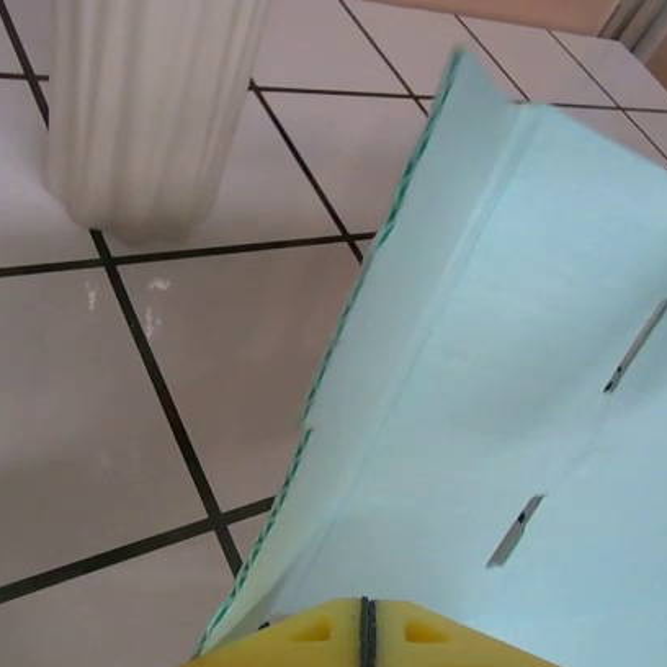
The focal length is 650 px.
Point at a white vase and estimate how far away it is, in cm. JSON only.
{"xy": [151, 77], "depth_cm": 17.7}
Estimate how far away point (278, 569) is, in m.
0.108
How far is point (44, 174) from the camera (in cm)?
23.0
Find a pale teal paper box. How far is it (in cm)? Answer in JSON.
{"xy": [535, 355], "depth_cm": 10.8}
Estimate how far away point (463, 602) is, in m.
0.140
